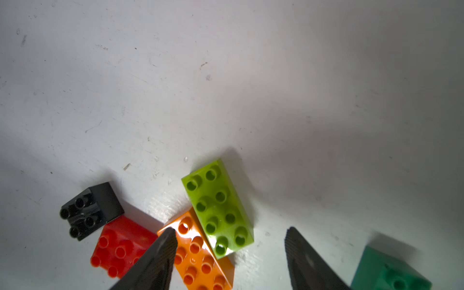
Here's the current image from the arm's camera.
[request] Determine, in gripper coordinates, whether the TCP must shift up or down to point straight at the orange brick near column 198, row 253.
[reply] Down
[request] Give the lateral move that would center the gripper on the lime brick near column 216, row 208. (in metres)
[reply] Left 0.011 m
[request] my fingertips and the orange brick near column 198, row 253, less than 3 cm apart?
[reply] No
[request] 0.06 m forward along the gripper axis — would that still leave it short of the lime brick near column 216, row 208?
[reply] No
